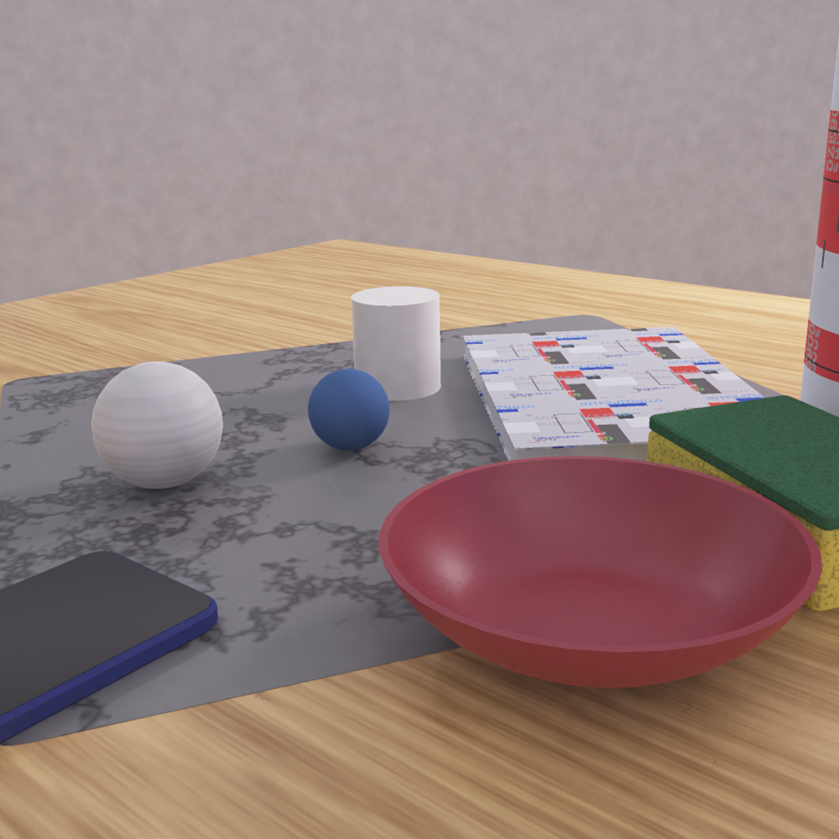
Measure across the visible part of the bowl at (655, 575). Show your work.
Real size: about 12.8 cm
Opposite edges: (381, 557), (815, 586)
Apparent size = sqrt((815 - 381)^2 + (586 - 557)^2) = 435 px
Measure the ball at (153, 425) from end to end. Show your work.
Real size: about 5.5 cm
Opposite edges: (91, 425), (222, 425)
Apparent size = 222 - 91 = 131 px
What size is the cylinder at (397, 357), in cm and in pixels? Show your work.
Real size: about 6.7 cm
Opposite edges: (394, 287), (399, 400)
Apparent size = sqrt((399 - 394)^2 + (400 - 287)^2) = 113 px
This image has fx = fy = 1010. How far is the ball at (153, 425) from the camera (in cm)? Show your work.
Distance from the camera = focal length * real size / apparent size = 1010 * 5.5 / 131 = 42.4 cm
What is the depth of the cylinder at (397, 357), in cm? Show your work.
Distance from the camera = focal length * real size / apparent size = 1010 * 6.7 / 113 = 59.9 cm
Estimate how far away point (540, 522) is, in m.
0.381
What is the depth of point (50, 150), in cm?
314.6
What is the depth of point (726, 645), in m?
0.268
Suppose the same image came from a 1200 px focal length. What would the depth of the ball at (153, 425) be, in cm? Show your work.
Distance from the camera = focal length * real size / apparent size = 1200 * 5.5 / 131 = 50.4 cm
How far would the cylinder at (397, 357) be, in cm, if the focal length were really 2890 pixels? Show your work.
Distance from the camera = focal length * real size / apparent size = 2890 * 6.7 / 113 = 171.4 cm
